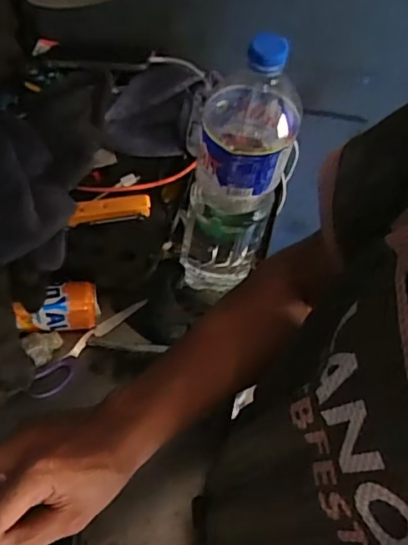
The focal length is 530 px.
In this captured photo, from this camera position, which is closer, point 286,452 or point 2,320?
point 286,452

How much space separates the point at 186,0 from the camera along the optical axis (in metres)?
0.80

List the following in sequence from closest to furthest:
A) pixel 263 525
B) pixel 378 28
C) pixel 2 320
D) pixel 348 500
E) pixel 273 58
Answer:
pixel 348 500 → pixel 263 525 → pixel 273 58 → pixel 2 320 → pixel 378 28

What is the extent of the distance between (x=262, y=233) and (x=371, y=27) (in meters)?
0.35

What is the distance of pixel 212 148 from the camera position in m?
0.52

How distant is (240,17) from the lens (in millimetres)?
874

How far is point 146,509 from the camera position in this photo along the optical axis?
0.55 meters

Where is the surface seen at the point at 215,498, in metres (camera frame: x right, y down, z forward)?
(0.010, 0.189, 0.429)

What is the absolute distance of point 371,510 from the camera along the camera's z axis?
0.884ft

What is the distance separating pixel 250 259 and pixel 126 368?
0.661 feet

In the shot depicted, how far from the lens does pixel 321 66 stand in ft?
2.86

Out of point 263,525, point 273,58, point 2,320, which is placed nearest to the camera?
point 263,525

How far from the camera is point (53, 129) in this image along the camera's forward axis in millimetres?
657

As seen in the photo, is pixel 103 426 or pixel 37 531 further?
pixel 103 426

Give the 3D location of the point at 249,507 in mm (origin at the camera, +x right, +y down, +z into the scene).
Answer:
(33, 175, 383)

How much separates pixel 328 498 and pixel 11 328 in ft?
1.32

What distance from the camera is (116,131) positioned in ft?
2.35

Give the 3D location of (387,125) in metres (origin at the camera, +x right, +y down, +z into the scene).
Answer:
(0.109, -0.086, 0.370)

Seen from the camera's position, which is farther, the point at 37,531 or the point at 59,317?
the point at 59,317

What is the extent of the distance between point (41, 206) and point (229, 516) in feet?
1.24

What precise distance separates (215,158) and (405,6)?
17.44 inches

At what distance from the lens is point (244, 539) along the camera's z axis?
38.0 centimetres

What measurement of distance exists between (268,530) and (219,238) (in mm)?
391
